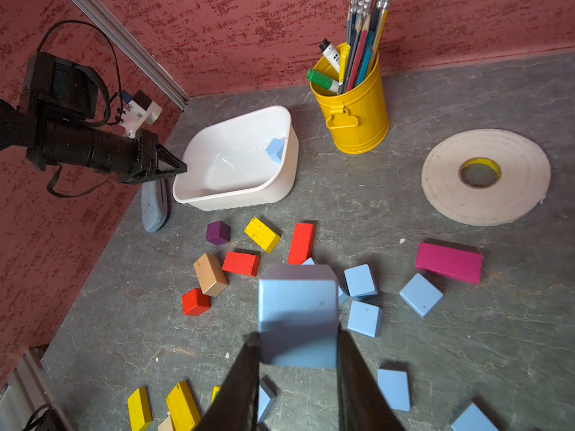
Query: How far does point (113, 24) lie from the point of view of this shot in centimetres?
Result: 60.4 cm
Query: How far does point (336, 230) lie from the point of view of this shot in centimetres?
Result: 35.1 cm
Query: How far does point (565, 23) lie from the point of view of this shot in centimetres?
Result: 29.3 cm
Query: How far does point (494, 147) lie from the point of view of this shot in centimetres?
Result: 28.7 cm
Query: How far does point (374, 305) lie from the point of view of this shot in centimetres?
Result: 29.1 cm
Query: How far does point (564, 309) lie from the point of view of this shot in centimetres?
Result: 21.7 cm
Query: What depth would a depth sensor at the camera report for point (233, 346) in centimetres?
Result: 35.5 cm
